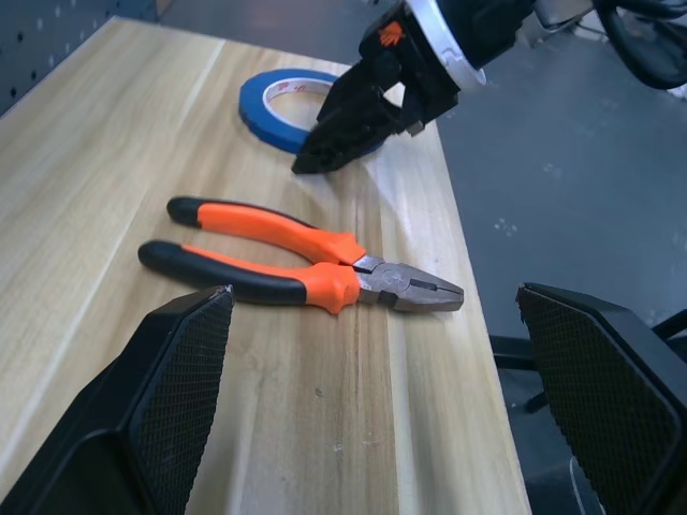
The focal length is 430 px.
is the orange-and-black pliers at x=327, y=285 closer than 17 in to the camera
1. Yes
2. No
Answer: 1
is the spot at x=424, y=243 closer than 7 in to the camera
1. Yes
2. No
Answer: 2
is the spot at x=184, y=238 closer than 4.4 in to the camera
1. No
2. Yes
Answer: 1
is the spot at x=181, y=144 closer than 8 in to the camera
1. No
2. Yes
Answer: 1
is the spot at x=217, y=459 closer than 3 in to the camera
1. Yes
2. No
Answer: 2
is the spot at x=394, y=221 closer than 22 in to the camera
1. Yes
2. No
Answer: 1
